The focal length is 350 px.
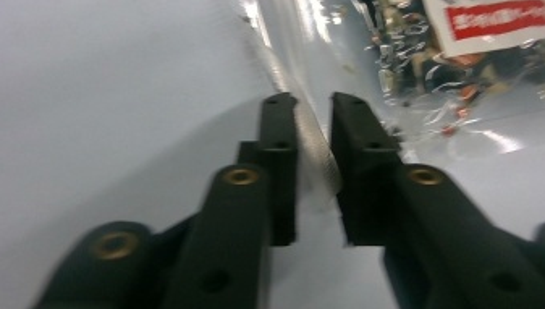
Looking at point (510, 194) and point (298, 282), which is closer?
point (298, 282)

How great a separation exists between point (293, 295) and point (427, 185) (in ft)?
0.169

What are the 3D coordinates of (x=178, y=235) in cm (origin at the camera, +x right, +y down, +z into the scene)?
(-1.7, 1.5, 6.7)

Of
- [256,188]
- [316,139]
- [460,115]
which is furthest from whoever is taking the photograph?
[460,115]

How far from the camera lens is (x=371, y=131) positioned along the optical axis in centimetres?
8.0

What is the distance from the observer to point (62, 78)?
9.8 cm

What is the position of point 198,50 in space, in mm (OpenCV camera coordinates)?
(-23, -33, 110)

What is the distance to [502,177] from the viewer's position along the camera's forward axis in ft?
0.432

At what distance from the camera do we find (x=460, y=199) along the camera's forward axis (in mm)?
64

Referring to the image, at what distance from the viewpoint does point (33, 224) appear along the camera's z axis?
0.087 metres

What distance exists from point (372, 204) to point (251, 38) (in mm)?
69

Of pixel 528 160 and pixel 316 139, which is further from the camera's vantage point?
pixel 528 160

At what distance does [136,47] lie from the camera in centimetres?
10.6

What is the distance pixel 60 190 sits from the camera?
0.297 feet

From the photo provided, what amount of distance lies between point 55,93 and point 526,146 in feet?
0.557

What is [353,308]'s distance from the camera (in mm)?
103

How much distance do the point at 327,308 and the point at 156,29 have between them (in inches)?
3.84

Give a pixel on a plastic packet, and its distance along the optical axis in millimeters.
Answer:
(466, 36), 125 millimeters

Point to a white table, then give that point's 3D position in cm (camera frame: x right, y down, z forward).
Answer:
[84,83], at (-5.2, -2.0, 9.9)
